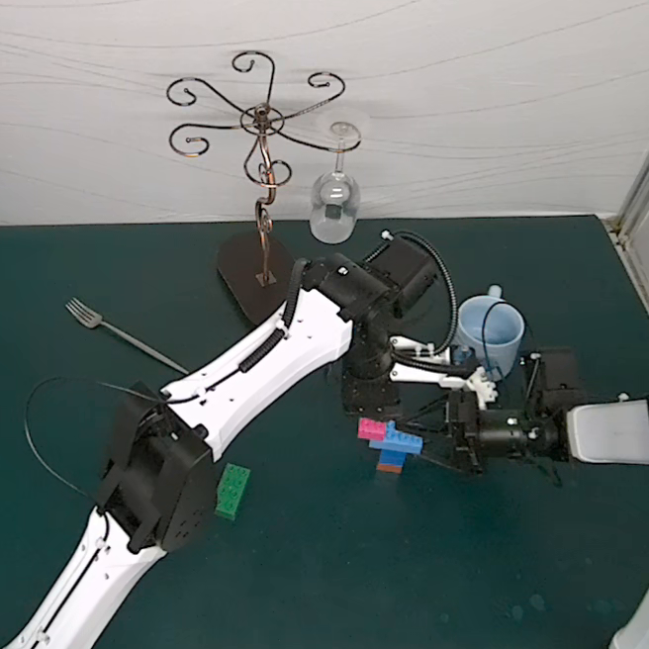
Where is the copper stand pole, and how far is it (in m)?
(262, 125), 0.916 m
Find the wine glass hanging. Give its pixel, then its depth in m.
(335, 204), 1.001 m
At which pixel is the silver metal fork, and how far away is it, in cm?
(84, 314), 113.3 cm
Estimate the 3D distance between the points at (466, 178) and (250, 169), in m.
0.483
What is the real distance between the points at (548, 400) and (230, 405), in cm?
42.3
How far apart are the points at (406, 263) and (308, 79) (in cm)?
33.7
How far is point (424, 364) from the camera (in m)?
0.772
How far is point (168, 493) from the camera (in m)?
0.575
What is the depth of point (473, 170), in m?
1.171
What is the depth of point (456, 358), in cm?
79.8
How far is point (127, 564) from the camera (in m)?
0.609
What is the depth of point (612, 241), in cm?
124.4
